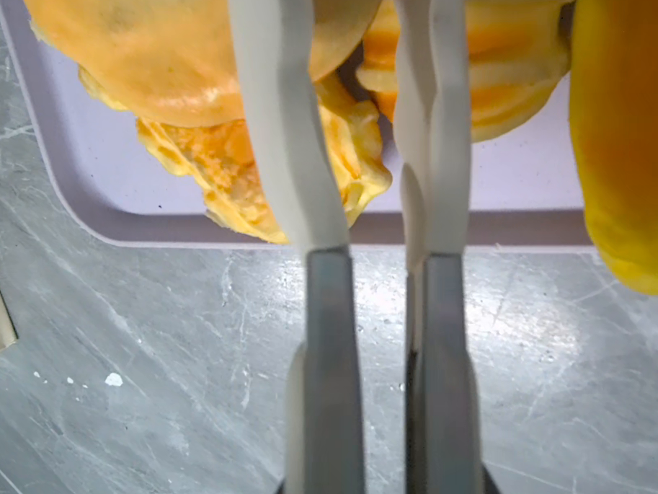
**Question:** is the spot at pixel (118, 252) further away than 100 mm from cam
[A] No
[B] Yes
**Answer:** [B]

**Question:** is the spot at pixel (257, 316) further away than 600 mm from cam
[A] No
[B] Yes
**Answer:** [A]

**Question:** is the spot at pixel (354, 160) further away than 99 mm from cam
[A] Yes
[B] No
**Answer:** [A]

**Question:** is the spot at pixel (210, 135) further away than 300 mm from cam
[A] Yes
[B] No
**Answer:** [B]

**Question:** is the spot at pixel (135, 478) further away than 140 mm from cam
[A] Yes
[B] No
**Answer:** [A]

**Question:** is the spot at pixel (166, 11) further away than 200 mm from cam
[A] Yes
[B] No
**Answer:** [B]

